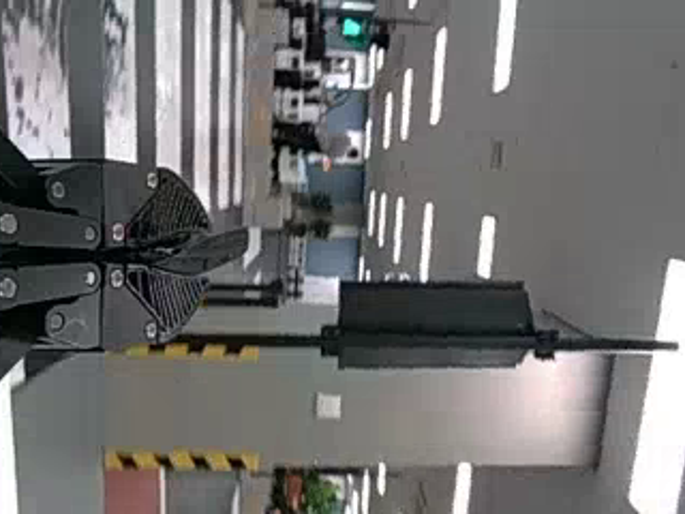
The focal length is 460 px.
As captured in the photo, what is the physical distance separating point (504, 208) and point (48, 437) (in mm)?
3550

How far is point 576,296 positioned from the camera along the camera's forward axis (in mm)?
2827

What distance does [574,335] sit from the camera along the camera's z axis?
2.668 m

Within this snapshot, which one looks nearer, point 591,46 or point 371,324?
point 371,324

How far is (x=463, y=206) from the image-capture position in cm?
505.8

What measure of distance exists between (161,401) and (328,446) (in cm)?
88.6

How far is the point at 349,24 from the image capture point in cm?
632.1

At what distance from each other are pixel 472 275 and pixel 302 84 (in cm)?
587.4

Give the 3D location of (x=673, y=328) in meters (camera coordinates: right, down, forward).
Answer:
(1.482, 0.322, 2.023)

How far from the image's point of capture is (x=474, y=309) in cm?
168.2

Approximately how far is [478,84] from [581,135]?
2.232 meters

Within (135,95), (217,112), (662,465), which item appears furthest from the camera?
(217,112)

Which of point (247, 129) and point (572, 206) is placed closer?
point (572, 206)

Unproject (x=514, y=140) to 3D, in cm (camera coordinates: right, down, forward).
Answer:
(146.0, -99.0, 387.5)

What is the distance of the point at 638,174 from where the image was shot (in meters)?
2.306

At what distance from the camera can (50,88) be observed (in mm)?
1835

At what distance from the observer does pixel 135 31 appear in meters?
2.610

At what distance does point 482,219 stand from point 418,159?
305.8cm

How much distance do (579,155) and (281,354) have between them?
2.199 meters

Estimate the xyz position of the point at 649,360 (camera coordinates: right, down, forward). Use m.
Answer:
(1.473, 0.499, 2.169)

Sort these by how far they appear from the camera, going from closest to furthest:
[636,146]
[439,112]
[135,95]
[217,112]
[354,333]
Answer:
[354,333] → [636,146] → [135,95] → [217,112] → [439,112]

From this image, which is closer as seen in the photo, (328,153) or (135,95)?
(135,95)

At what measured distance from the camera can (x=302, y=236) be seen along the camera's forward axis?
39.618 ft
